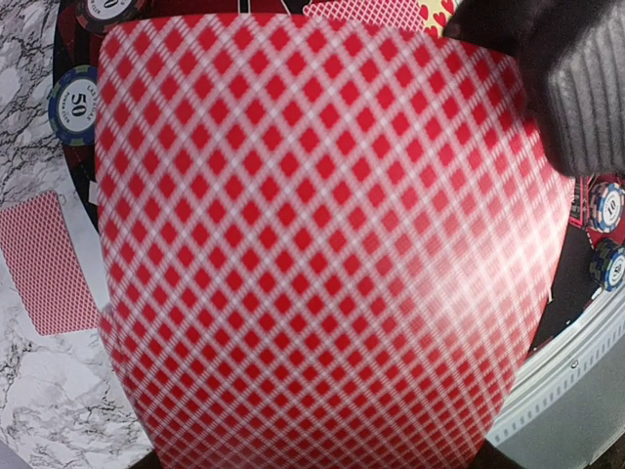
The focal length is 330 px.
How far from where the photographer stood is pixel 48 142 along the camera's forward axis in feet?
0.442

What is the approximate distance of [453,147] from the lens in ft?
0.112

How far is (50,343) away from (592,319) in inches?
18.31

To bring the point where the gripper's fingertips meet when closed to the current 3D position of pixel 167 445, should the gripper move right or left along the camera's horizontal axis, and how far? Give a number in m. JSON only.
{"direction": "left", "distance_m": 0.027}

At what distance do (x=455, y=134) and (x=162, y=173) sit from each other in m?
0.033

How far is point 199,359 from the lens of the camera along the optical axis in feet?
0.132

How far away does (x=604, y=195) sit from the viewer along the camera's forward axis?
0.182 m

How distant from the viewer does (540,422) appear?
283 millimetres

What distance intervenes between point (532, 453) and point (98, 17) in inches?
22.81

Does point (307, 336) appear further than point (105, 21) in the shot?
No

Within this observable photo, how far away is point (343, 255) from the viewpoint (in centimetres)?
3.7

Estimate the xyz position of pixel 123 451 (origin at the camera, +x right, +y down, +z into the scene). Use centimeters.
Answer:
(-16.5, 17.8, 20.7)

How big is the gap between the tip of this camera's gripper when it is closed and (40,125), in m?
0.199

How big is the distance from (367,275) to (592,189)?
25.9 centimetres

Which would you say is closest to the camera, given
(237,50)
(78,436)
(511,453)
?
(237,50)

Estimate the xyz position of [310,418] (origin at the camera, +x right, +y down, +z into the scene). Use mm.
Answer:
(-1, 27, 45)

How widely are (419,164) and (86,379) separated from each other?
253 mm

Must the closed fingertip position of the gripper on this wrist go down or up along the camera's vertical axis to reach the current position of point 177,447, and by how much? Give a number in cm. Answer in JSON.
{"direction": "up", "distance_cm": 1.7}

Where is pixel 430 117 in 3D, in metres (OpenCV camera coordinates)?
(0.012, -0.013, 0.033)

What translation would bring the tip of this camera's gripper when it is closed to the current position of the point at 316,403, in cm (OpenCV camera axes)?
(-0.1, -3.0, -4.9)

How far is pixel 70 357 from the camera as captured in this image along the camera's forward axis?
0.174 metres

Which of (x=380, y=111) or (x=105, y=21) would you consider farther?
(x=105, y=21)

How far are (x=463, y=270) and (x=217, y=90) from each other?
0.036 m

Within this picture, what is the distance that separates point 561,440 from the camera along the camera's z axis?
317 millimetres

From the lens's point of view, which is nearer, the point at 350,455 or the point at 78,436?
the point at 350,455

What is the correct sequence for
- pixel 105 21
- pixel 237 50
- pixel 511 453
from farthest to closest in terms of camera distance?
pixel 511 453 > pixel 105 21 > pixel 237 50

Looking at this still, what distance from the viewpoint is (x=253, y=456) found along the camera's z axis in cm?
4.8
